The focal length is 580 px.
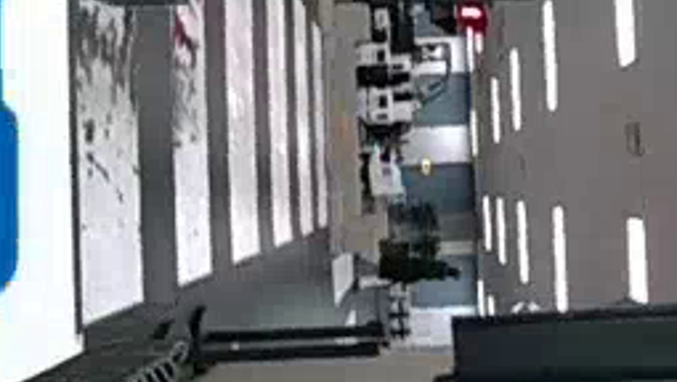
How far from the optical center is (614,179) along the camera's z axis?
4346 millimetres

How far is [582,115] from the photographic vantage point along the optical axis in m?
5.075

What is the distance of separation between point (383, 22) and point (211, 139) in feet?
19.973

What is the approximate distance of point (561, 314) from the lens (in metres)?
1.651

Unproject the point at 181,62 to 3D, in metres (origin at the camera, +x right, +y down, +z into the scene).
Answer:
(-0.698, -0.585, 2.665)

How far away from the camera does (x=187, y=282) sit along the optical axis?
2616 millimetres

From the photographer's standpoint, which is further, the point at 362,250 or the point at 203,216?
the point at 362,250

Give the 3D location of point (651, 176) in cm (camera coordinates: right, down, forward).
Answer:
(211.2, -9.6, 366.2)

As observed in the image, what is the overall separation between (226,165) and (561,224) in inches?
165.43

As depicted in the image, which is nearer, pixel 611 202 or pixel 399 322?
pixel 611 202

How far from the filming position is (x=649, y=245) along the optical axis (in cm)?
376.4

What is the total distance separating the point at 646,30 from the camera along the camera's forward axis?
3585mm

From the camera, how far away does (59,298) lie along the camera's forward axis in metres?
0.530

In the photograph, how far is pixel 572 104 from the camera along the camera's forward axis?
5380 mm

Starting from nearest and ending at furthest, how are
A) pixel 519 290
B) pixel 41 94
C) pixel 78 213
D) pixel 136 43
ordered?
1. pixel 41 94
2. pixel 78 213
3. pixel 136 43
4. pixel 519 290

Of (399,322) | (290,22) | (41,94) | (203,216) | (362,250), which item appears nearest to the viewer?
(41,94)

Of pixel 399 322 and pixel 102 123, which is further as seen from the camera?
pixel 399 322

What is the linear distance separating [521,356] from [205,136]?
1.917m

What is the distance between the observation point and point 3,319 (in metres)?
0.460

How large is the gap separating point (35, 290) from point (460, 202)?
39.376ft

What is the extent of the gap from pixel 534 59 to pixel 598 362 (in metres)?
5.966

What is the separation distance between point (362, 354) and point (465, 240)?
1014.3 cm

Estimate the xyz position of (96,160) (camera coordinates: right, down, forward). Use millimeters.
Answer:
(-770, -100, 1937)
